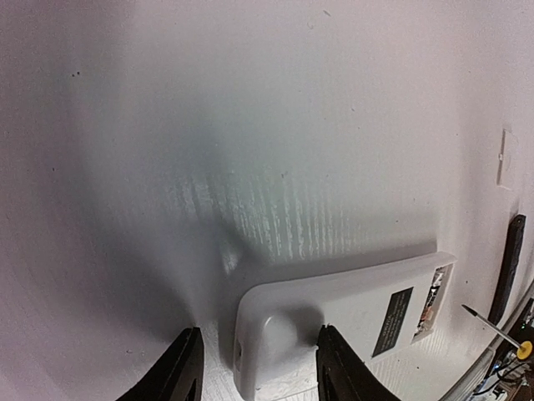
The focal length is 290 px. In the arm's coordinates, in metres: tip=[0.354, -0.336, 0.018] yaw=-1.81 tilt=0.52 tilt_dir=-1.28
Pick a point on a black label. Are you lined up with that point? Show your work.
Black label: pixel (399, 301)
Where the gripper would land: (258, 342)
Gap right in the picture ≈ 0.067 m
Gap up in the picture ≈ 0.001 m
Picture right, in the arm's axes = (cos(yaw), sin(yaw)) = (cos(-1.81), sin(-1.81)) = (-0.237, -0.972)
Picture up, in the arm's axes = (-sin(yaw), cos(yaw)) = (0.972, -0.237)
Move = gap right × picture right + gap up × picture up = 0.067 × (-0.237, -0.972) + 0.001 × (0.972, -0.237) = (-0.015, -0.065) m
Target = tip + move = (0.354, -0.336) + (-0.015, -0.065) = (0.339, -0.401) m
Length of the move = √((-0.015)² + (-0.065)²) = 0.067 m
Lined up (within 0.02 m)? 0.067 ≥ 0.02, so no
